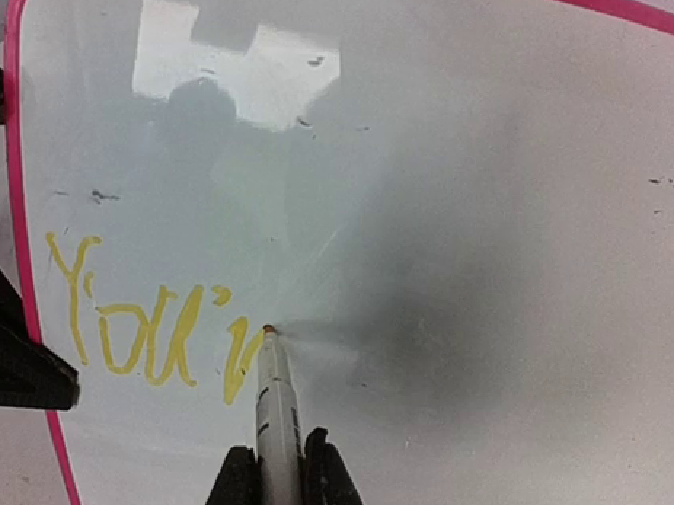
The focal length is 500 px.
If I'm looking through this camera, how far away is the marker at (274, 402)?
0.120 metres
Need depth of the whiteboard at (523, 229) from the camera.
0.143 metres
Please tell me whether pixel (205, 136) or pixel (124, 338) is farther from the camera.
pixel (124, 338)
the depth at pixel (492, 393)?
0.166 metres
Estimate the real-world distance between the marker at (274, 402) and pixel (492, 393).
0.085 metres
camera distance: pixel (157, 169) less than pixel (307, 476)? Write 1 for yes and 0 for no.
0
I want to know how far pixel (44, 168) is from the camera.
0.147 metres
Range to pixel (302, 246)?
0.151 metres
